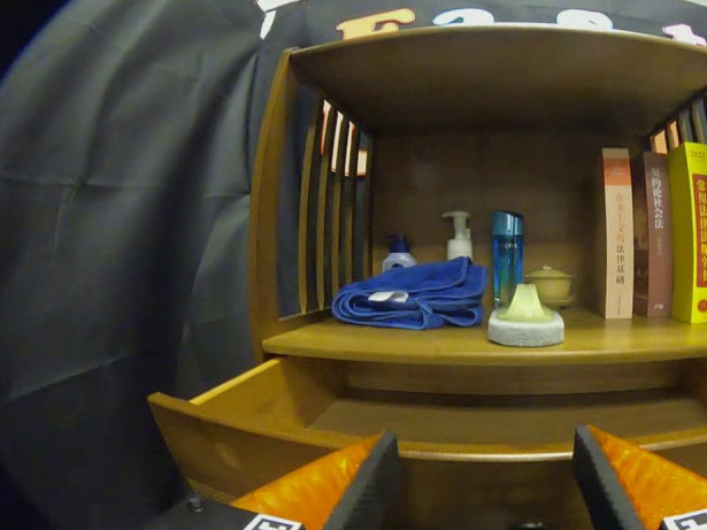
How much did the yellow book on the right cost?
I can't tell the price of the book from this photo.
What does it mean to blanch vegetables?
Boil them briefly, then cool in ice water.
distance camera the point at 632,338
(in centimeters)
~30.0 centimeters
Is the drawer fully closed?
No, it's open.
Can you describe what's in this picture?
A wooden shelf unit with an open drawer holds a folded blue cloth, some bottles, a scrubber with a pale handle, a small lidded cup and a few books, with dark fabric behind it and orange gripper fingers in front.
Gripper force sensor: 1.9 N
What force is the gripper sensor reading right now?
The gripper force sensor reads 1.9 N.
